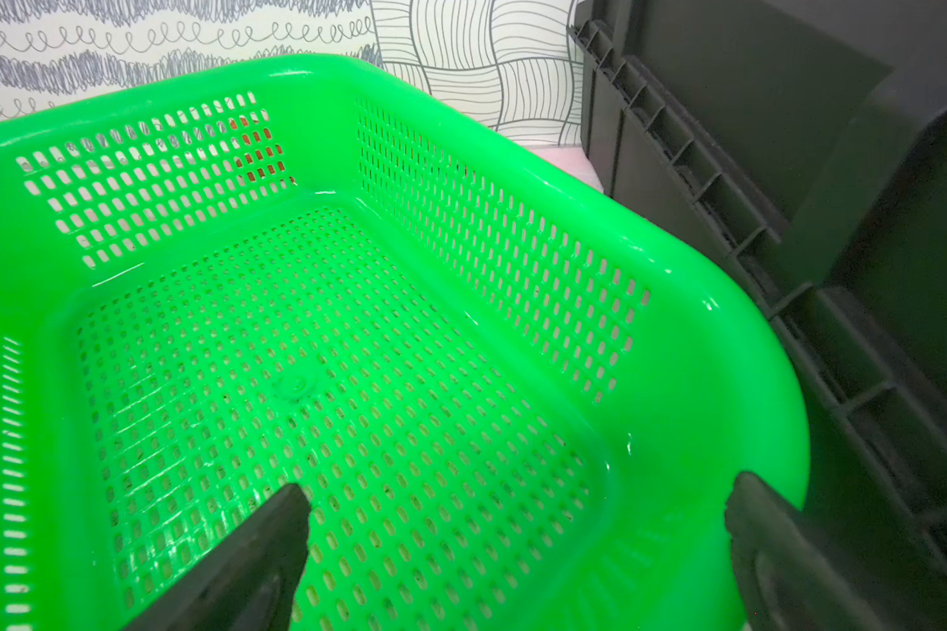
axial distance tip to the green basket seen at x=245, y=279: 18.7 cm.
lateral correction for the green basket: Left.
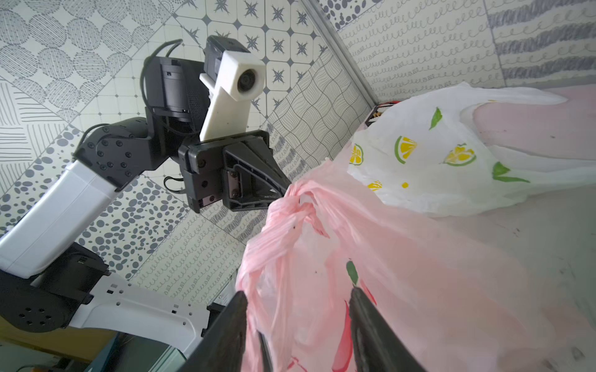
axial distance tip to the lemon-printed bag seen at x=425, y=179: 26.3 cm.
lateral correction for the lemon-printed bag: Right.
